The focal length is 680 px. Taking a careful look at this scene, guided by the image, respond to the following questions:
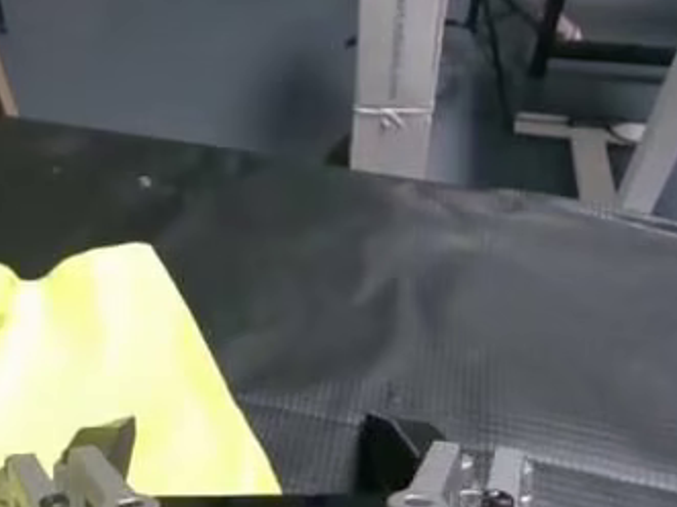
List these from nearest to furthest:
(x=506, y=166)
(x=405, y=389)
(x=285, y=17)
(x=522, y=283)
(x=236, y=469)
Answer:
(x=236, y=469) → (x=405, y=389) → (x=522, y=283) → (x=506, y=166) → (x=285, y=17)

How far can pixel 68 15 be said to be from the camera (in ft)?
7.690

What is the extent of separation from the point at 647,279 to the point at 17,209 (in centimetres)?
27.5

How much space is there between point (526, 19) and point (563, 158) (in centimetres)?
66.1

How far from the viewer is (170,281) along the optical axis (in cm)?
26.2

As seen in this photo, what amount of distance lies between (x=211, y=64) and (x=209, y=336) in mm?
1977

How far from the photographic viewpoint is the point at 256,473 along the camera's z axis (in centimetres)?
21.1

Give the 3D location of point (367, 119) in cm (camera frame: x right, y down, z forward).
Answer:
(3.8, -19.6, 101.8)

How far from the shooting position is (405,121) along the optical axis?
101.8 centimetres

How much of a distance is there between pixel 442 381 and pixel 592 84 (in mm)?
1938

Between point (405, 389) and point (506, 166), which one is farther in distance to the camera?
point (506, 166)

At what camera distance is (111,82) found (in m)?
2.010

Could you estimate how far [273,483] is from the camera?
20.9 cm

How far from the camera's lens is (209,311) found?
0.264 metres

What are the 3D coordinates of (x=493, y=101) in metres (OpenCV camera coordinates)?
(0.405, -0.407, 1.916)

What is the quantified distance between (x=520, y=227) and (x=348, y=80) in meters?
1.809

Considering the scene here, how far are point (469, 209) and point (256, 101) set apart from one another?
171.0 cm

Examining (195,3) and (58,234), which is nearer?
(58,234)

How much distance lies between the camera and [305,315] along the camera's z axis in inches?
10.43

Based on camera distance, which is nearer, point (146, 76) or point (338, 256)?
point (338, 256)

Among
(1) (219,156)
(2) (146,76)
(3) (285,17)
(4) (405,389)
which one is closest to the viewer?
(4) (405,389)

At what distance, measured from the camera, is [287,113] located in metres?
1.905

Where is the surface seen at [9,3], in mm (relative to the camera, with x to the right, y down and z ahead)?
(-1254, -964, 2420)
